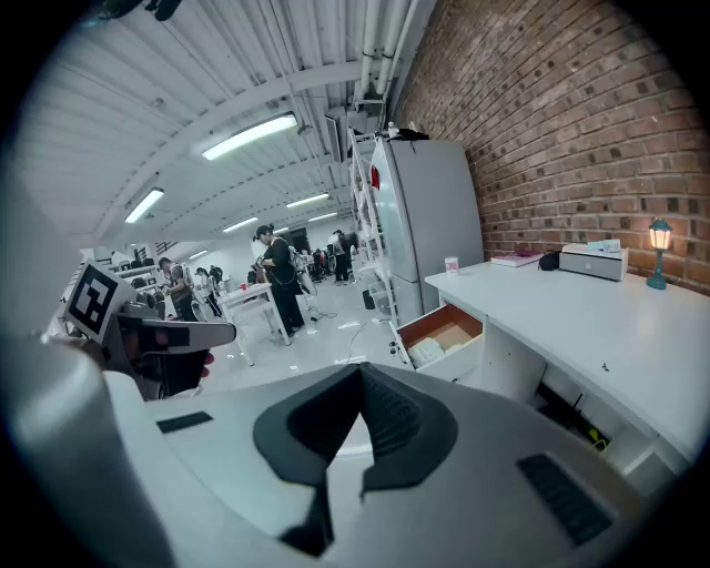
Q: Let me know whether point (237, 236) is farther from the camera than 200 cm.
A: yes
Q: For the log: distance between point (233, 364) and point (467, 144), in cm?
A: 304.8 cm
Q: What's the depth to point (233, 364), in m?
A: 1.633 m
